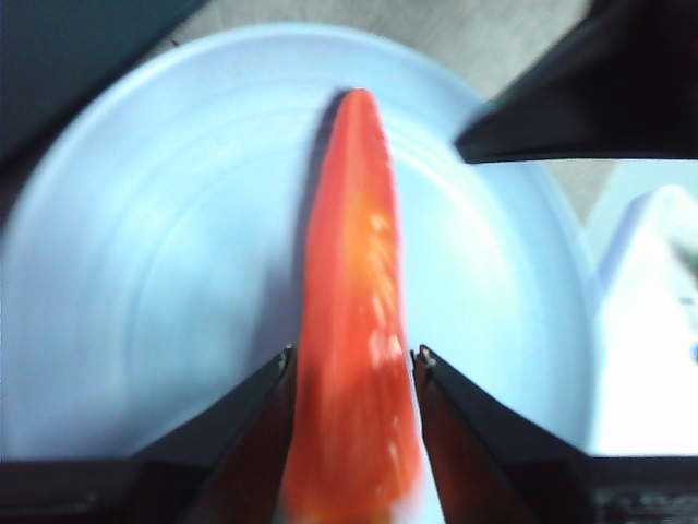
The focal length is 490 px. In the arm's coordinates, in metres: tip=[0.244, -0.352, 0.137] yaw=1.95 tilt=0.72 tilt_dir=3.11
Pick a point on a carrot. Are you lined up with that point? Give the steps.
Carrot: pixel (350, 360)
Spot straight below the gripper: (335, 386)
Gap right in the image: about 0.005 m
Gap up in the image: about 0.008 m
Image right, in the arm's axes = (cos(yaw), sin(yaw)) = (cos(1.95), sin(1.95)) = (-0.370, 0.929)
Image up, in the arm's axes = (-sin(yaw), cos(yaw)) = (-0.929, -0.370)
Move = gap right * image right + gap up * image up = 0.005 * (-0.370, 0.929) + 0.008 * (-0.929, -0.370) = (-0.009, 0.002) m
Goal = tip + move = (0.244, -0.352) + (-0.009, 0.002) = (0.235, -0.350) m
Length of the move = sqrt((-0.009)^2 + 0.002^2) = 0.009 m
Lined up (within 0.02 m)? 0.009 < 0.02, so yes
